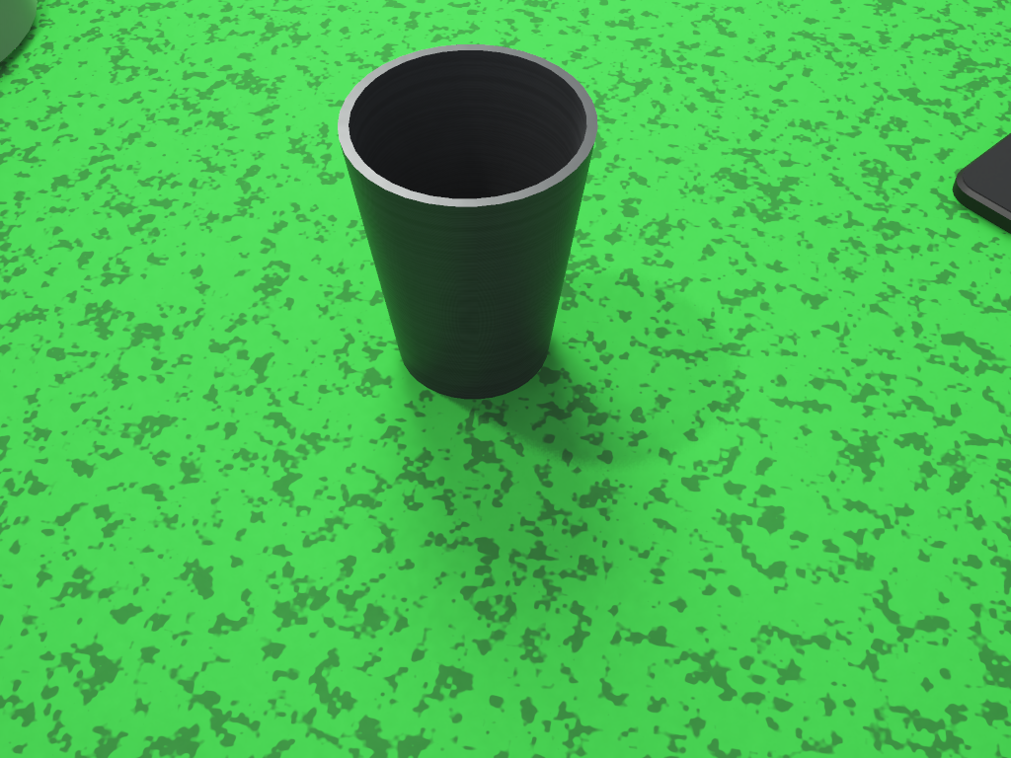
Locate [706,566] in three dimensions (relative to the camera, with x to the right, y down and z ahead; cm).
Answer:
(5.7, 5.3, 33.9)

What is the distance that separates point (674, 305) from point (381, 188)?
0.135 m

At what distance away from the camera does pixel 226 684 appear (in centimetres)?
31.6

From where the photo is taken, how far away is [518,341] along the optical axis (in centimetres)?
35.9

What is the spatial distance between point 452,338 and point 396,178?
0.053m

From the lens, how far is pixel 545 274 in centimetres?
34.0

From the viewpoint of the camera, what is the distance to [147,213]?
17.12 inches

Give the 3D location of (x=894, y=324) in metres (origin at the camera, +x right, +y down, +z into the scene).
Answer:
(0.130, -0.018, 0.400)

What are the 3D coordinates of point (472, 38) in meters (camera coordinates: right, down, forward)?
(-0.014, -0.144, 0.506)

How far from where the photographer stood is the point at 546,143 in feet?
1.167

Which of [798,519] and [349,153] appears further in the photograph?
[798,519]

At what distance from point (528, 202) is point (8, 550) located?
180 mm

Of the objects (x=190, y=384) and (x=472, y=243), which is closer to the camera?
(x=472, y=243)

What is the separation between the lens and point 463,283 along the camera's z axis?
0.329m

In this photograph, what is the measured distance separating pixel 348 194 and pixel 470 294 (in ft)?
0.416

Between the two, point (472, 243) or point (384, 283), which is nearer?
point (472, 243)

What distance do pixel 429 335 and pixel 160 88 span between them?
20.4 centimetres

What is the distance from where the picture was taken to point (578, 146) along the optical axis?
337 mm

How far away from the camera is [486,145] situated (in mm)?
368

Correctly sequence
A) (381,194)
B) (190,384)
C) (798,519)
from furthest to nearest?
1. (190,384)
2. (798,519)
3. (381,194)

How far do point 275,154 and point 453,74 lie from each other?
0.420 feet

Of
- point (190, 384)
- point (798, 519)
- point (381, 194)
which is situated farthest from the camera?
point (190, 384)

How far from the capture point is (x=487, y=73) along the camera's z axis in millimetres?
351
